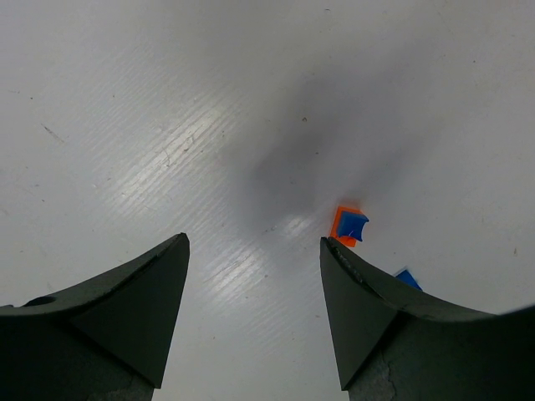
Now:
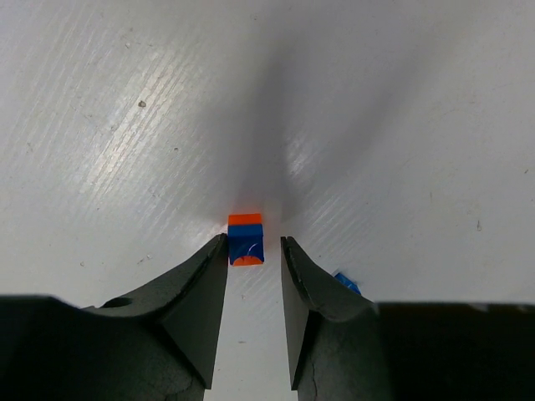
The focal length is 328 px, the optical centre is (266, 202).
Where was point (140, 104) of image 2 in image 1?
[304, 119]
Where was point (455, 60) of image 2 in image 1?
[511, 128]
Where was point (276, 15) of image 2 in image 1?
[404, 81]
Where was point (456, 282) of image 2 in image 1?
[493, 297]
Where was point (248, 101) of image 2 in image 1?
[373, 130]
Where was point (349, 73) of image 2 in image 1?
[441, 124]
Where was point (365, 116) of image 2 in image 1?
[447, 154]
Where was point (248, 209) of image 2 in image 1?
[353, 205]
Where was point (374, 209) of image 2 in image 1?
[441, 222]
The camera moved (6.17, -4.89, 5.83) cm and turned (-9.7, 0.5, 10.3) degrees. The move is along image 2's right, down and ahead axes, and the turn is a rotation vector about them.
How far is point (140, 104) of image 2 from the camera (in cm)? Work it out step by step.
Same point in image 1: (304, 119)
Lens distortion: small
Corrected for the turn = (304, 119) rotated by (9.7, -0.5, -10.3) degrees = (282, 51)
Parallax in x = 282 − 140 = 142 px
Pixels from centre = 282 − 266 = 16 px
Depth = (focal length × move right − pixels from centre × move ahead) / parallax = (328 × 6.17 − 16 × 5.83) / 142 = (2023.76 − 93.28) / 142 = 1930.48 / 142 = 13.6 cm
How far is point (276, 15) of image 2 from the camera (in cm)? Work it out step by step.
Same point in image 1: (404, 81)
Lens distortion: small
Corrected for the turn = (404, 81) rotated by (9.7, -0.5, -10.3) degrees = (382, -12)
Parallax in x = 382 − 276 = 106 px
Pixels from centre = 382 − 266 = 116 px
Depth = (focal length × move right − pixels from centre × move ahead) / parallax = (328 × 6.17 − 116 × 5.83) / 106 = (2023.76 − 676.28) / 106 = 1347.48 / 106 = 12.7 cm
